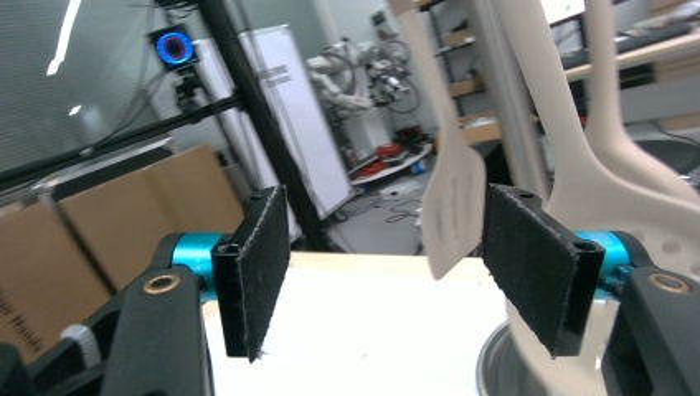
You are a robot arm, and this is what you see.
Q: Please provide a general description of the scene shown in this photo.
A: The photo shows a workspace seen between the two black-padded fingers of a gripper, with pale kitchen utensils close by on the right above a white surface. Brown cardboard stands on the left, along with a dark frame that carries a device with a glowing ring. In the blurred background there are a white robotic arm and shelving.
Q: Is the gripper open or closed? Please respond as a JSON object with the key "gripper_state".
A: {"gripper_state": "open"}
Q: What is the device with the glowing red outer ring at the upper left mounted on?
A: The ring is blue; a dark frame.
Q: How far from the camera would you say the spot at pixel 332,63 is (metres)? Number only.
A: 2.8
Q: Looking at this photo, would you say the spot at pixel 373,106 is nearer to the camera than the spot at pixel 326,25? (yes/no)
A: Yes.
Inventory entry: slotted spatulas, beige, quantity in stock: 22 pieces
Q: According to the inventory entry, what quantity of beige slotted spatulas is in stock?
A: The entry lists 22 pieces in stock.
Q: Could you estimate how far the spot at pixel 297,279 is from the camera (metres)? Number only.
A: 0.6
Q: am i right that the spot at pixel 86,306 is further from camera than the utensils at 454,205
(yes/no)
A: Yes.
